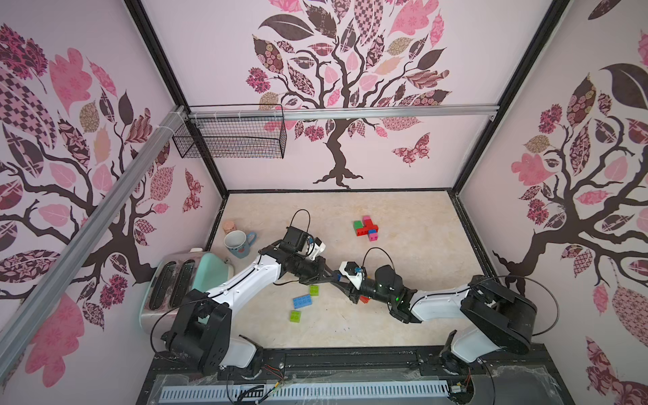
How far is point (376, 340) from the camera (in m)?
0.805
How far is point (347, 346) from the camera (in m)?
0.815
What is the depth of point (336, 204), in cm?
118.9
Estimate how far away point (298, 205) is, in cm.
118.0
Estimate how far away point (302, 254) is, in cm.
73.6
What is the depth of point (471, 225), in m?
1.162
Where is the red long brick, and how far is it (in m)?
(360, 232), 1.061 m
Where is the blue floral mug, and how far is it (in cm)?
(237, 242), 97.9 cm
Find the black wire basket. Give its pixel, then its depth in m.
(223, 128), 0.940 m
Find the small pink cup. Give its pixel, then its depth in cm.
(228, 226), 95.6 cm
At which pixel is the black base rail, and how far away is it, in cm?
(340, 366), 76.2 cm
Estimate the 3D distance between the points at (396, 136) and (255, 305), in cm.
88.5
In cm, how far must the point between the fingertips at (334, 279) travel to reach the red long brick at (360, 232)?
31.6
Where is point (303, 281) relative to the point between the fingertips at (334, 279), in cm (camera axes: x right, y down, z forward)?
-9.4, -0.7, -4.5
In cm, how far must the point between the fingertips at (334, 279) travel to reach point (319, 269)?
10.7
